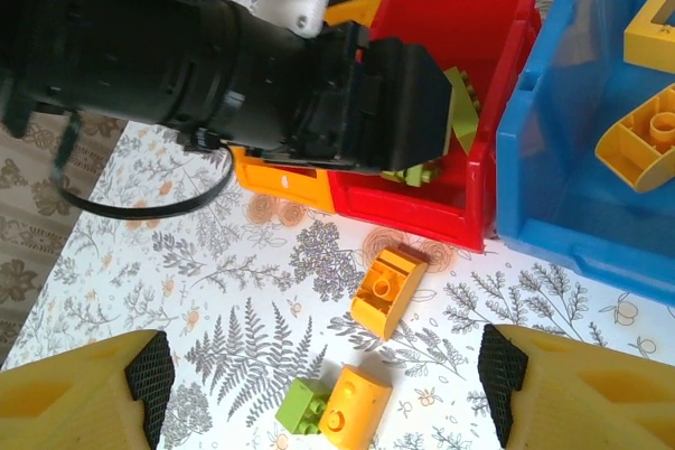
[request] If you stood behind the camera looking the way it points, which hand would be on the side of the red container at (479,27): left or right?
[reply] right
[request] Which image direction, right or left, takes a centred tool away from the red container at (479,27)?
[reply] left
